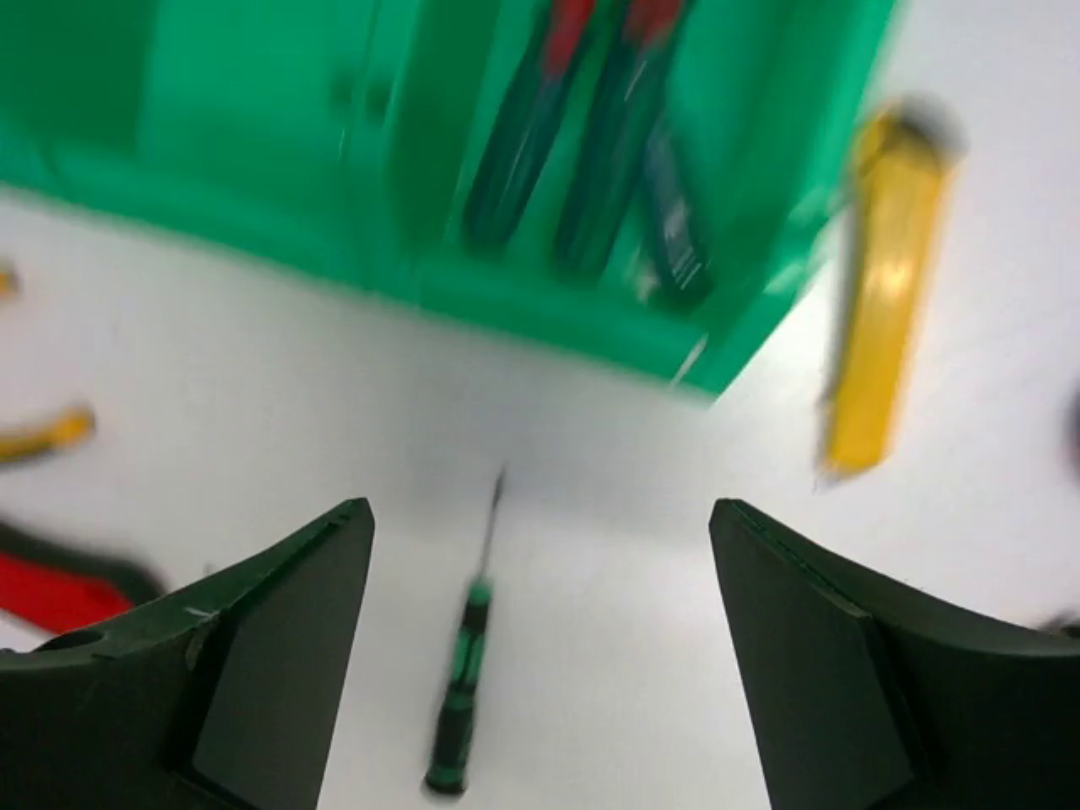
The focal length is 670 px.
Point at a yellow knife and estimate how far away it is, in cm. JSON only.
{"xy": [878, 287], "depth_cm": 22.8}
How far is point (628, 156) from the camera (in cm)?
20.9
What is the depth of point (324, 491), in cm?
27.4
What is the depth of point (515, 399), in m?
0.259
